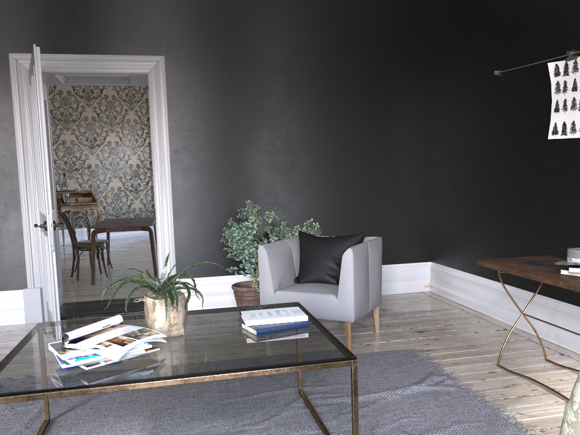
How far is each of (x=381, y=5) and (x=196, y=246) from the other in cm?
318

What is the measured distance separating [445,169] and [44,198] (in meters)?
3.84

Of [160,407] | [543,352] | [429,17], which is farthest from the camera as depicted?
[429,17]

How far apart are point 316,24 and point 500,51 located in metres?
1.93

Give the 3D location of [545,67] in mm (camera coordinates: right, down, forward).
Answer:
(1924, -1127, 4185)

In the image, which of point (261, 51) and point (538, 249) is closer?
point (538, 249)

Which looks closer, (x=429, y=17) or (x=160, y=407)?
(x=160, y=407)

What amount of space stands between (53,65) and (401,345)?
4043 millimetres

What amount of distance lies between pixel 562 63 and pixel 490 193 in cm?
134

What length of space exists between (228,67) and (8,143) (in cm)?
220

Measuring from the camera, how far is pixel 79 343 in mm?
2216

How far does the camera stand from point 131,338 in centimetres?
229

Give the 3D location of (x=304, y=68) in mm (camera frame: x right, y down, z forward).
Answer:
(153, -1536, 5777)

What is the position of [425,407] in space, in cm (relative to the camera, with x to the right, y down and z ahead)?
(75, 106, 304)

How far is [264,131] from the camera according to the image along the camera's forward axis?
18.8 ft

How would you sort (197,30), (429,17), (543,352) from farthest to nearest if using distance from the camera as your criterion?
(429,17) > (197,30) > (543,352)

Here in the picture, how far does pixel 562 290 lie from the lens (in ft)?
13.4

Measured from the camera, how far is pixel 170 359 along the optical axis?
2.29 m

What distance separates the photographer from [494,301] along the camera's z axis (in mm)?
4938

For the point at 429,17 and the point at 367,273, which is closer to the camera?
the point at 367,273

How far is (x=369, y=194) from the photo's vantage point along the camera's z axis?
6.00 meters

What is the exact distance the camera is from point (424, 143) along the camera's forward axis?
20.0 ft

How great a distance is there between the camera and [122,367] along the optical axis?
2215 mm
